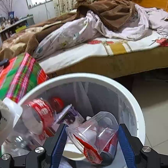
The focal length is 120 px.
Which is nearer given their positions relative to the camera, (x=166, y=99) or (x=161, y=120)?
(x=161, y=120)

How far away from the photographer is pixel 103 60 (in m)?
0.596

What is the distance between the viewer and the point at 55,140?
0.276 ft

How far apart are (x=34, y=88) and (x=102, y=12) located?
0.791 meters

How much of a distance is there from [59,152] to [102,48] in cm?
59.5

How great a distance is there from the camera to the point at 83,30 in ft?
2.244

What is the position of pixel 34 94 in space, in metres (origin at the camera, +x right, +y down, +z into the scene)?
(-0.106, 0.021, 0.237)

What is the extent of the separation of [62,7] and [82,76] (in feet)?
8.265

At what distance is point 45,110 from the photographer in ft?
0.627

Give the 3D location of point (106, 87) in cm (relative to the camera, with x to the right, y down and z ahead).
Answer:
(4.3, 0.6, 22.1)

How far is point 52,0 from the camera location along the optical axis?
81.29 inches

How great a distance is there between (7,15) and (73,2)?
4.887 ft

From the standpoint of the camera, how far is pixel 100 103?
0.842ft

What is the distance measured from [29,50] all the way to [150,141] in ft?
2.767

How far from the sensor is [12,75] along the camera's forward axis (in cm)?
34.8

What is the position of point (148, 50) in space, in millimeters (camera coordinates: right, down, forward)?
(354, -195, 586)

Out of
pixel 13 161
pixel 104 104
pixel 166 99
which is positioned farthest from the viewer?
pixel 166 99

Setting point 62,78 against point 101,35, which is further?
point 101,35

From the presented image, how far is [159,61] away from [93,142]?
732 mm

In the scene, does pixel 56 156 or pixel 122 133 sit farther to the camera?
pixel 122 133

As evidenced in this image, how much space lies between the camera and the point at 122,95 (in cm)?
18.7

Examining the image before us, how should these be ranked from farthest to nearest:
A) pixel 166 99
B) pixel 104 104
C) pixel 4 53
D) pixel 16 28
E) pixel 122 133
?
1. pixel 16 28
2. pixel 166 99
3. pixel 4 53
4. pixel 104 104
5. pixel 122 133

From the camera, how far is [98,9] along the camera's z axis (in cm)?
76.2
